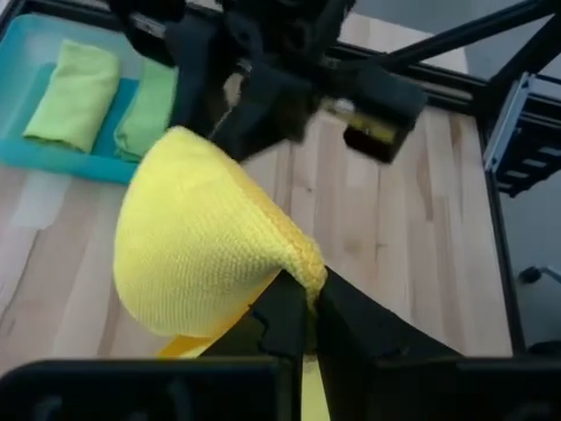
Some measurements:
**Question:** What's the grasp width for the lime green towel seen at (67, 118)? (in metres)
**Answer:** Maybe 0.078 m.

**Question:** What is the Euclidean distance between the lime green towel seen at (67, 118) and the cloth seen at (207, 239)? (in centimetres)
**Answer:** Straight line: 41.2 cm.

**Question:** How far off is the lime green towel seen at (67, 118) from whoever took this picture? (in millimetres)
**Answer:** Roughly 442 mm from the viewpoint.

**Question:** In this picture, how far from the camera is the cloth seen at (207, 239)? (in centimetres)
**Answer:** The camera is 11.6 cm from the cloth seen at (207, 239).

